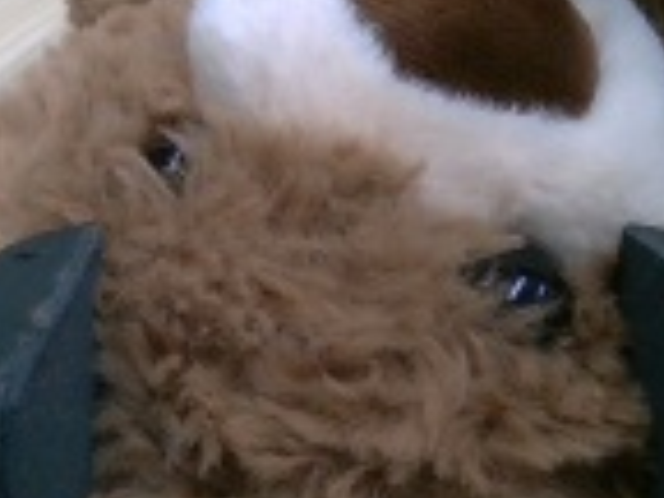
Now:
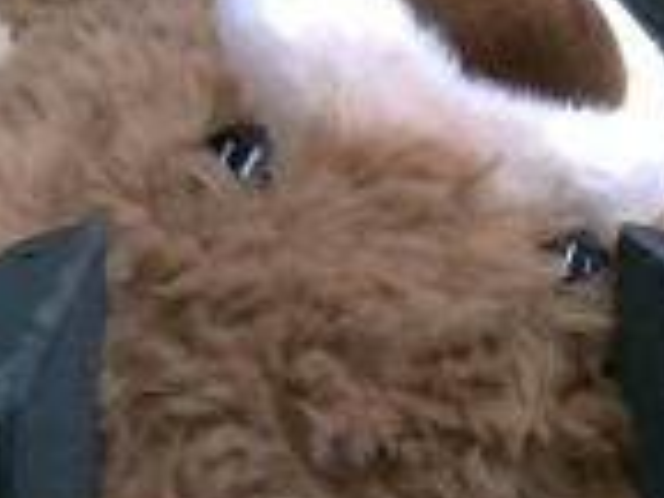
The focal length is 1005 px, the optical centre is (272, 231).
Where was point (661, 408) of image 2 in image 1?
on the gripper
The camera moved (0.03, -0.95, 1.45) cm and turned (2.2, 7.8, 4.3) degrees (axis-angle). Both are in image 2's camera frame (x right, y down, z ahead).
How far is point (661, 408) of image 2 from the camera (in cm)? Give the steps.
Same point in image 1: it moves with the camera, so can't triangulate
Estimated depth ≈ 8.7 cm
